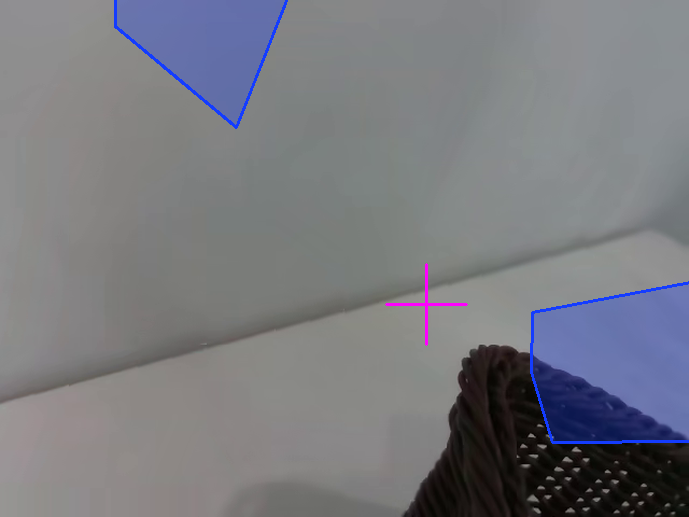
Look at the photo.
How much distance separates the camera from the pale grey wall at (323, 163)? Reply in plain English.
The pale grey wall at (323, 163) lies at roughly 0.402 meters from the camera.
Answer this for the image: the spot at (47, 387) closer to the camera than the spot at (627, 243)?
yes
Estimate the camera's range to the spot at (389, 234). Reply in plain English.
Looking through the camera, the spot at (389, 234) is about 0.491 meters away.
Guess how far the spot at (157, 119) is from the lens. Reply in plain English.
The depth at the spot at (157, 119) is 0.317 meters.
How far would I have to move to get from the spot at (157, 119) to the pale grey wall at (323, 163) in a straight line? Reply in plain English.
The straight-line distance between the spot at (157, 119) and the pale grey wall at (323, 163) is 0.115 meters.
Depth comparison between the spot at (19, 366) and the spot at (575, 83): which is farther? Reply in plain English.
Of the pair the spot at (19, 366) and the spot at (575, 83), the one farther out is the spot at (575, 83).
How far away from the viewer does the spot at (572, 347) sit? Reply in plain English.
Looking through the camera, the spot at (572, 347) is about 0.561 meters away.
